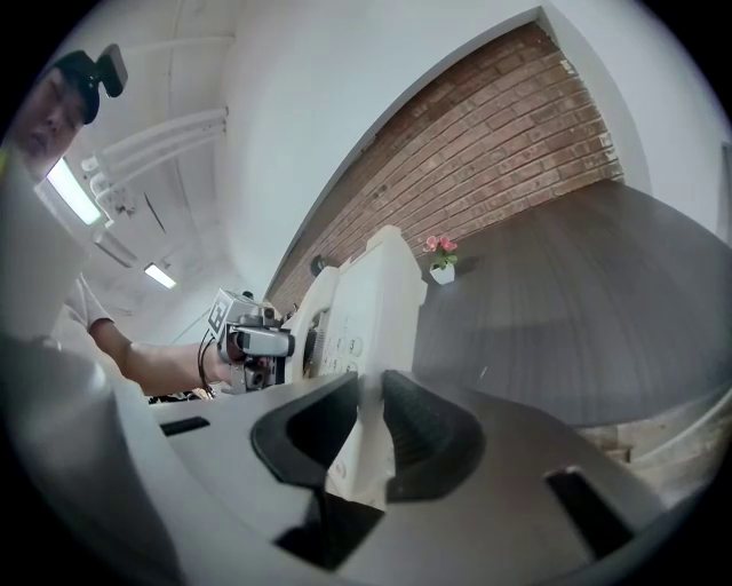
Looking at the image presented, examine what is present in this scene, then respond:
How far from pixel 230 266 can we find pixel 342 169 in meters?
4.25

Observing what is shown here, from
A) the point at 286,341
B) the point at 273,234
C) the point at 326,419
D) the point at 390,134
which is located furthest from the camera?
the point at 273,234

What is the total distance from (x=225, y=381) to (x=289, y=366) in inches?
6.35

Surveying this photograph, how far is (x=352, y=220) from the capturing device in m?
1.13

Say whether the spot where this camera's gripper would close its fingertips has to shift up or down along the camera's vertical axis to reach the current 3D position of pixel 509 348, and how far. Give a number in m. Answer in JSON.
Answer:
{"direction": "down", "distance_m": 0.051}

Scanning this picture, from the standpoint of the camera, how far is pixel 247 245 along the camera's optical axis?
2.21 m

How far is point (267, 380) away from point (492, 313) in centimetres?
44.9

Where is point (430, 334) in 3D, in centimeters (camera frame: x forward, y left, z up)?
(41.8, -15.0, -11.7)

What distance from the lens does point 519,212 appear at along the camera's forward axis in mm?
577

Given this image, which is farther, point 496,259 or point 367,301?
point 496,259

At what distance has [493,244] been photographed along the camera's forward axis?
0.55m

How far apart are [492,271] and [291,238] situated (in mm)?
1521

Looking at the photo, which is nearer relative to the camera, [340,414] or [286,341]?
[340,414]

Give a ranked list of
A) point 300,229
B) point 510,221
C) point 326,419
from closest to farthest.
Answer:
point 326,419 → point 510,221 → point 300,229

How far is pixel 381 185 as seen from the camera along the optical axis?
872mm

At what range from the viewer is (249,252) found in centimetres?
231.3

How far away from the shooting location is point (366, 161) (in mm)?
816

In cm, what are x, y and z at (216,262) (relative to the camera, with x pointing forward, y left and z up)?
(335.2, 377.2, 63.9)

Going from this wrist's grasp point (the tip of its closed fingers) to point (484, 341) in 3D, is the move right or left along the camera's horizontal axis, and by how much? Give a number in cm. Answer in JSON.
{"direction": "right", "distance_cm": 22.7}

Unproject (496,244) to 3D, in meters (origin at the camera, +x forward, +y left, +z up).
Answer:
(0.529, -0.449, 0.160)

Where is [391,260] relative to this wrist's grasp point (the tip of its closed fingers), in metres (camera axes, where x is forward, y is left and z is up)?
(0.030, -0.023, 0.076)

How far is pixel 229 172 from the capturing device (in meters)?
1.34

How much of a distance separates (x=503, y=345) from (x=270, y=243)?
6.823 ft

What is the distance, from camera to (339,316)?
164 mm

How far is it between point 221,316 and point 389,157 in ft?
3.08

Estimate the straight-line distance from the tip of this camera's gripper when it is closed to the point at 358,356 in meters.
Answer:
0.02

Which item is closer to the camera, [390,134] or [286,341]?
[286,341]
